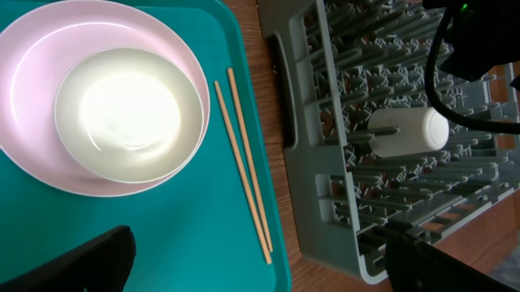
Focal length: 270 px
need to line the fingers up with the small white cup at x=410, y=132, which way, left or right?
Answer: Right
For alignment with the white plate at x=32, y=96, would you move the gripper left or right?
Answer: Left
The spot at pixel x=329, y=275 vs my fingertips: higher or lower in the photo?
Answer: Lower
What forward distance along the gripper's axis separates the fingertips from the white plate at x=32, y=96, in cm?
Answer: 15.3cm
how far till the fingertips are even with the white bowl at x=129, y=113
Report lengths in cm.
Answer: 18.2cm
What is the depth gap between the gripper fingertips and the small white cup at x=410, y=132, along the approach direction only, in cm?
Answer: 24.8cm
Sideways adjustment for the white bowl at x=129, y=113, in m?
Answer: Left 0.132m
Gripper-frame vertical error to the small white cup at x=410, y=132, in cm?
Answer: Down 6.3cm
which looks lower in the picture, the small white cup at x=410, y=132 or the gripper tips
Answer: The gripper tips
